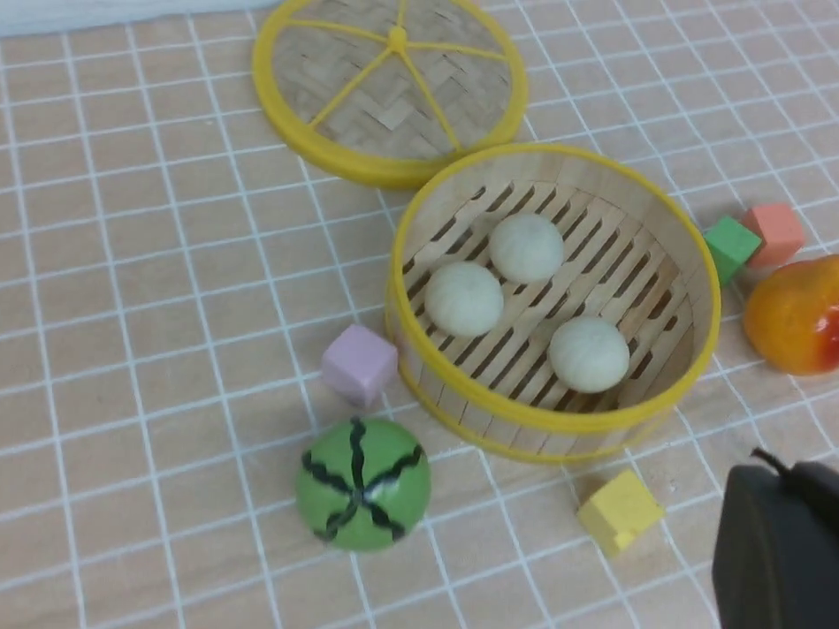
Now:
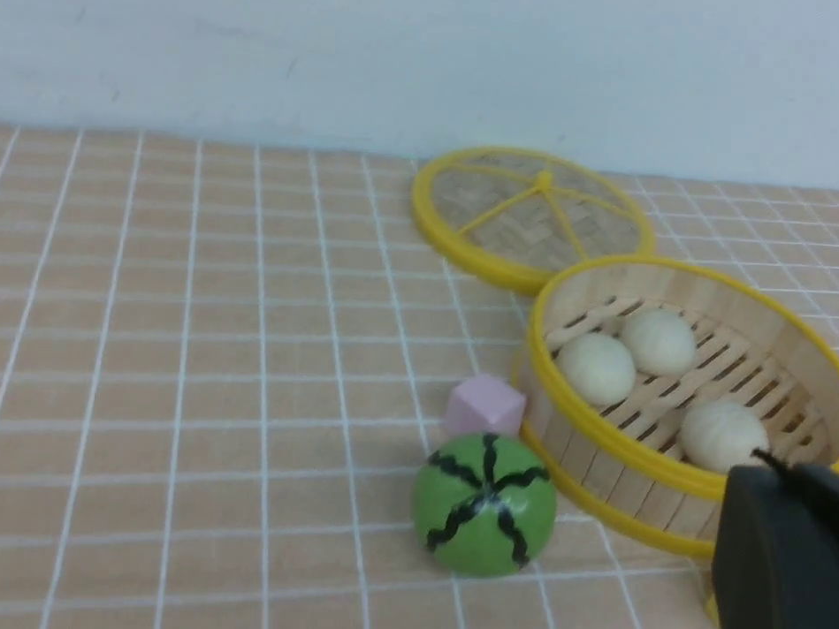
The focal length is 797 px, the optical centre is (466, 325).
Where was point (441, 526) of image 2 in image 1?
[322, 527]
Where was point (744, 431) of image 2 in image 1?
[606, 351]
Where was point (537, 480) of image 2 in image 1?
[406, 468]
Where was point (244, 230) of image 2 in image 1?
[73, 168]
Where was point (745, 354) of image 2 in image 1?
[617, 231]
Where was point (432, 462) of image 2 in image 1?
[306, 465]
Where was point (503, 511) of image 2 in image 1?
[376, 511]
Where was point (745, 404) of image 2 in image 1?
[614, 295]
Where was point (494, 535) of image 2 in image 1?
[372, 530]
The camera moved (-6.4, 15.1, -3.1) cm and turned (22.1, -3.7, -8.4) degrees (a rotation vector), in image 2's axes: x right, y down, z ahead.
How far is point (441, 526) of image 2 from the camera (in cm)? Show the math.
Same point in image 1: (322, 527)
Lens distortion: small
Corrected for the turn = (322, 527) rotated by (-22.1, 3.7, 8.4) degrees = (294, 878)
Shift in y = 878 − 526 = 352 px
Pixels from centre = 878 − 325 = 553 px
Depth = (focal length × move down − pixels from centre × move ahead) ÷ shift = (797 × 15.1 − 553 × (-3.1)) ÷ 352 = (12034.7 − (-1714.3)) ÷ 352 = 13749 ÷ 352 = 39.1 cm
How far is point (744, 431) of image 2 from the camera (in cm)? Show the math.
Same point in image 1: (606, 351)
Lens distortion: small
Corrected for the turn = (606, 351) rotated by (-22.1, 3.7, 8.4) degrees = (647, 709)
Shift in y = 709 − 431 = 278 px
Pixels from centre = 709 − 325 = 384 px
Depth = (focal length × move down − pixels from centre × move ahead) ÷ shift = (797 × 15.1 − 384 × (-3.1)) ÷ 278 = (12034.7 − (-1190.4)) ÷ 278 = 13225.1 ÷ 278 = 47.6 cm
